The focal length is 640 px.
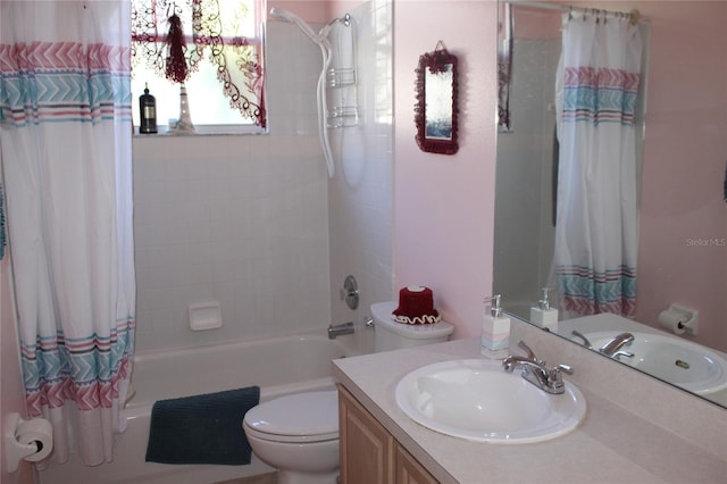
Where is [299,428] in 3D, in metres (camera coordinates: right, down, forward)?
(-0.22, 0.65, 2.22)

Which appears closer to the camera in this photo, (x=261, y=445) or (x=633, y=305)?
(x=633, y=305)

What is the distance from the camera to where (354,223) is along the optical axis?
3.16 meters

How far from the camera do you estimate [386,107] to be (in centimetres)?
263

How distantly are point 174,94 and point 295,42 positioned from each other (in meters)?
0.68

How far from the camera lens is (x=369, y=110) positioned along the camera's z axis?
2816 mm

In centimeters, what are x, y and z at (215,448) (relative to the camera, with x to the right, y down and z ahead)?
(-62, 86, 267)

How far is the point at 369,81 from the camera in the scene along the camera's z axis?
2.79 metres

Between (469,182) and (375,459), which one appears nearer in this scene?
(375,459)

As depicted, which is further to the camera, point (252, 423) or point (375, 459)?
point (252, 423)

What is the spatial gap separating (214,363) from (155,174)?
1.01 meters

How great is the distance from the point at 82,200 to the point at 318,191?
1489 millimetres

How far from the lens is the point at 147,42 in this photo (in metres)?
3.06

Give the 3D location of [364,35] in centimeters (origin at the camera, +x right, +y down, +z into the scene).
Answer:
(0, -91, 282)

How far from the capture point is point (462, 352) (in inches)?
71.2

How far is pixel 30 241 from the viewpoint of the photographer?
2.20 m

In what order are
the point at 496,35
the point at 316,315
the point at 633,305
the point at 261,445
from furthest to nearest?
1. the point at 316,315
2. the point at 261,445
3. the point at 496,35
4. the point at 633,305

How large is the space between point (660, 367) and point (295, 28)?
8.54ft

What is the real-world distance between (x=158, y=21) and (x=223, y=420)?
6.17 ft

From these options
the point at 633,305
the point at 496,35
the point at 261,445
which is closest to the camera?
the point at 633,305

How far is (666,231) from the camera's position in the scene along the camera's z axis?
135 centimetres

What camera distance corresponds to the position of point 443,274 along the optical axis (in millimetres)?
2303

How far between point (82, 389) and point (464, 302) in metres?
1.42
